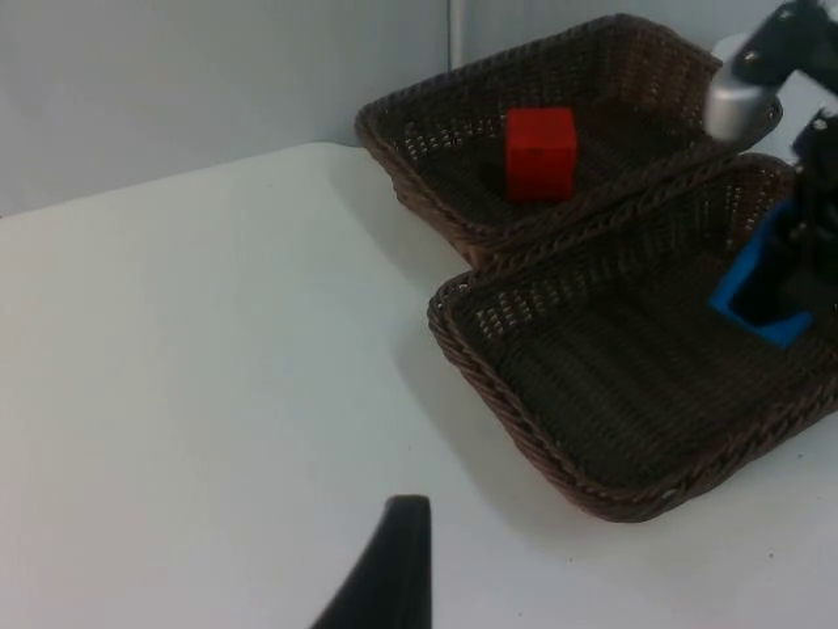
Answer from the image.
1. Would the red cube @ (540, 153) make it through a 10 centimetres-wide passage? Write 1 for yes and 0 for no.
1
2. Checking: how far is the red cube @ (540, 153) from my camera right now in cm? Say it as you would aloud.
Fifty-nine centimetres
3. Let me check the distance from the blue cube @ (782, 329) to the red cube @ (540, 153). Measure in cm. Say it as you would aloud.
Twenty-two centimetres
